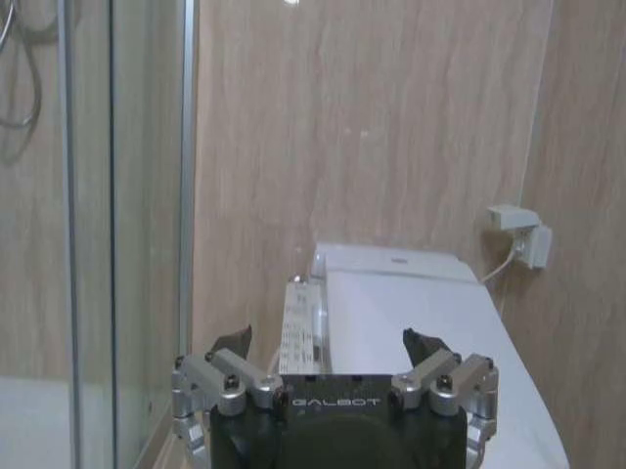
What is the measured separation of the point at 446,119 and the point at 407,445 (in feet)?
3.319

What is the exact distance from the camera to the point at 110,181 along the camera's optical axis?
1.958ft

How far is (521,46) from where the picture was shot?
0.991m

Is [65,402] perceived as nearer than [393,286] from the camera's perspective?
No

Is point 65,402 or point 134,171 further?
point 65,402

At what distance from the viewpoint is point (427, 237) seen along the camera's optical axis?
104.9 cm

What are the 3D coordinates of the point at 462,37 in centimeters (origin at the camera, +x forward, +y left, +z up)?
(96.9, -44.4, 46.3)

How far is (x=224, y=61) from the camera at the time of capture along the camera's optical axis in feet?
3.071

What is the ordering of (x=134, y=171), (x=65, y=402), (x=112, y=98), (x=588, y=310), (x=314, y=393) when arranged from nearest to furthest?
(x=314, y=393) < (x=112, y=98) < (x=134, y=171) < (x=588, y=310) < (x=65, y=402)

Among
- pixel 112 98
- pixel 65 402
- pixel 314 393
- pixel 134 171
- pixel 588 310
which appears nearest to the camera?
pixel 314 393

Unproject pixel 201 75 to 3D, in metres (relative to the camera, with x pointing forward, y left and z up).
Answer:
(0.938, 0.343, 0.362)

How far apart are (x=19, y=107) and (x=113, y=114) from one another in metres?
0.603

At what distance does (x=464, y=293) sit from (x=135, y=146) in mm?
768

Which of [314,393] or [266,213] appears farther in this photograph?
[266,213]

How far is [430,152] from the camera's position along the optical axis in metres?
1.008

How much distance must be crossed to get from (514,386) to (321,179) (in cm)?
64.9

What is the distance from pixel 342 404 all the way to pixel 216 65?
963mm

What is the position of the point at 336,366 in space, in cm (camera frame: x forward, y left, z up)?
(55.5, -3.4, -16.9)

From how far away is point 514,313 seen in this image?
1057 millimetres

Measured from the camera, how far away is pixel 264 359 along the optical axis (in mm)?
1044

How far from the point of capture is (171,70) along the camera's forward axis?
2.858ft

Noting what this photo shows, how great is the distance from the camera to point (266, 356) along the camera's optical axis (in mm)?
1046

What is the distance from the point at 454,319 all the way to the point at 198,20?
2.959 feet
